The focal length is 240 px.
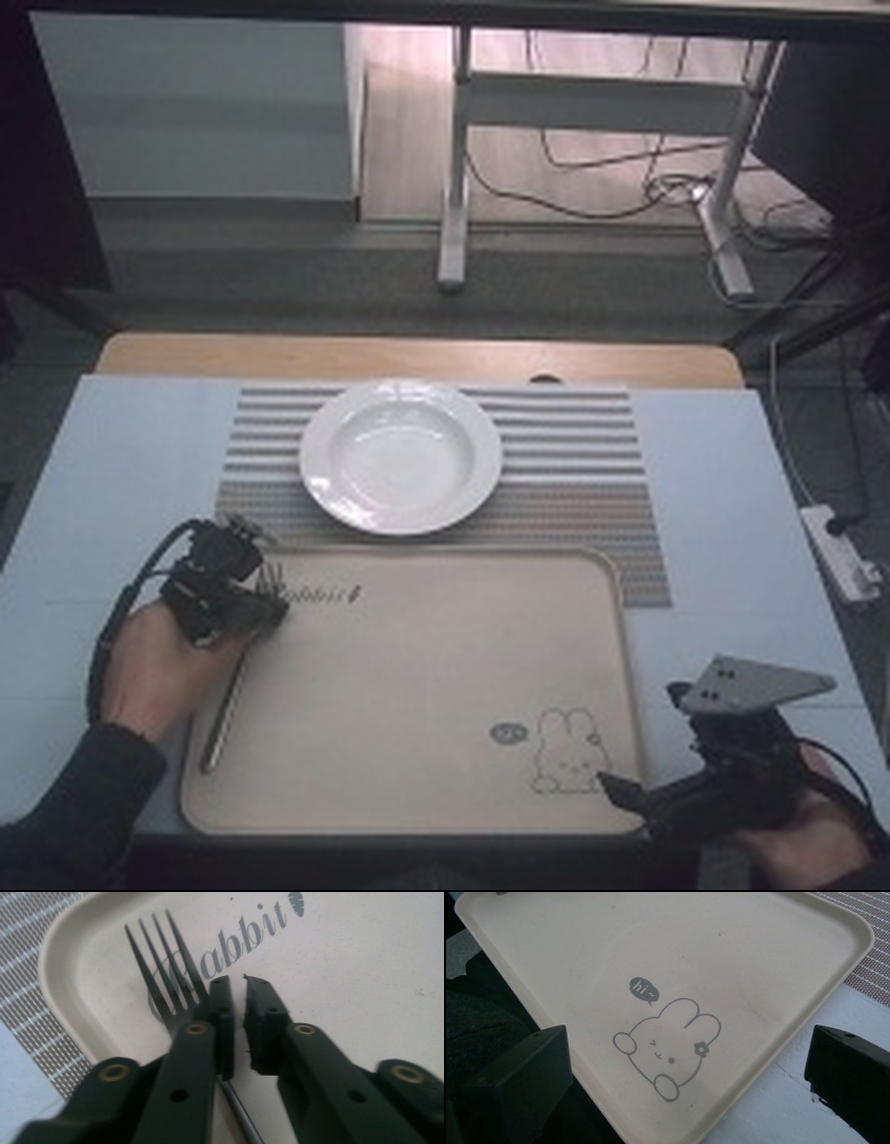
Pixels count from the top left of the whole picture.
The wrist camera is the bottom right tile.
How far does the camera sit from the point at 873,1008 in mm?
184

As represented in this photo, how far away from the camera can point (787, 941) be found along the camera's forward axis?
22.0cm

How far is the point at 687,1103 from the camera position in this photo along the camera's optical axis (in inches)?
6.33

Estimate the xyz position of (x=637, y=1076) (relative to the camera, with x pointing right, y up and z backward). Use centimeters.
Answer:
(-2.2, -4.2, -17.2)

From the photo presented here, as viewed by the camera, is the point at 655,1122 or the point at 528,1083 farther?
the point at 655,1122

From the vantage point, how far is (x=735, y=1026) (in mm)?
185

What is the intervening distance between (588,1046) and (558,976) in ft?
0.274

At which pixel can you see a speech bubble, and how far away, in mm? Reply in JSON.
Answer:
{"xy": [643, 989], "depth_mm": 208}

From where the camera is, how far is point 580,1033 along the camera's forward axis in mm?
193

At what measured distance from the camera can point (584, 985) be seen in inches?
8.49

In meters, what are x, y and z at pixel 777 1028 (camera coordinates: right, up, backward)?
(0.083, -0.008, -0.181)

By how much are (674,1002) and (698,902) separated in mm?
127

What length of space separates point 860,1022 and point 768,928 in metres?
0.112

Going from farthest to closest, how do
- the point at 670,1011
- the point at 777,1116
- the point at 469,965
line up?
1. the point at 469,965
2. the point at 670,1011
3. the point at 777,1116

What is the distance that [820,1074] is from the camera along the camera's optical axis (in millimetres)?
86

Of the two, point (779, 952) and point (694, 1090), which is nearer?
point (694, 1090)

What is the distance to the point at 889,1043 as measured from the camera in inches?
6.71

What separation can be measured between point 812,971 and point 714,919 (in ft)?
0.339
